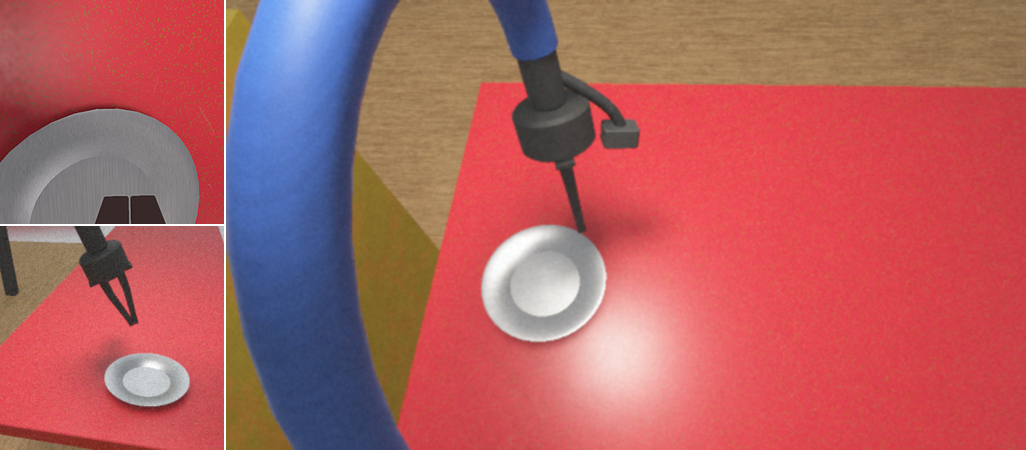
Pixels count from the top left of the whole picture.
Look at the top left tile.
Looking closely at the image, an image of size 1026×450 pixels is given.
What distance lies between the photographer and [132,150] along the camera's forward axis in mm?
220

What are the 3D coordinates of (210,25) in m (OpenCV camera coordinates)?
(0.078, -0.068, 0.229)

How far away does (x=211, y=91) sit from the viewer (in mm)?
243

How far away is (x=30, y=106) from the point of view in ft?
0.638

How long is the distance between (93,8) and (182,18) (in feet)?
0.229

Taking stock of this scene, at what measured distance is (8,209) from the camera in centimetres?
19.3

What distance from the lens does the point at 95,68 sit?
0.670 feet

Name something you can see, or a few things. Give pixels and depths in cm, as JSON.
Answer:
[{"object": "plate", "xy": [74, 181], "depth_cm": 21.3}]

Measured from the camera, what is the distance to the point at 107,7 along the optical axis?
0.648ft

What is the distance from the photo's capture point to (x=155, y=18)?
21.1cm

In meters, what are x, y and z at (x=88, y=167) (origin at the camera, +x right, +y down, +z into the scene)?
(-0.017, 0.039, 0.214)

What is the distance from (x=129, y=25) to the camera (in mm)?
206
